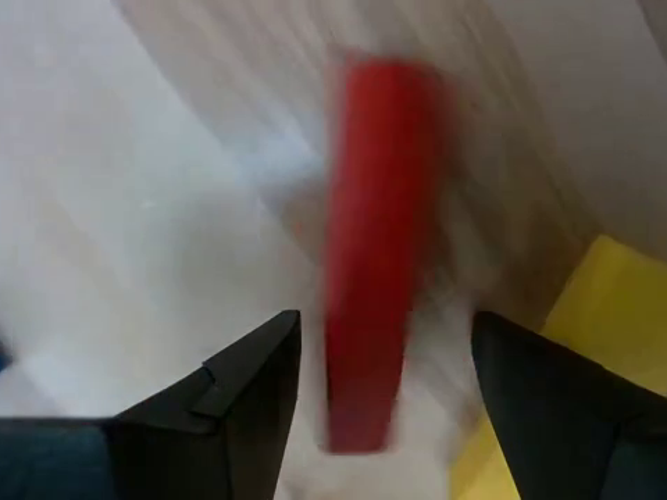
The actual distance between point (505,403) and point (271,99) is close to 82 mm.
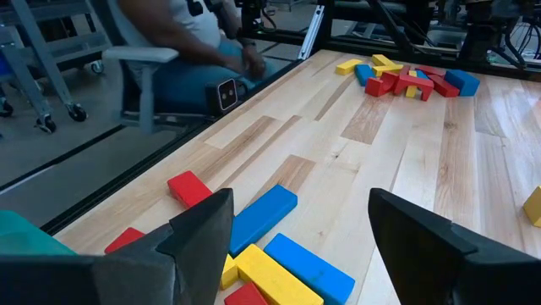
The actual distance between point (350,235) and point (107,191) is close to 270 mm.
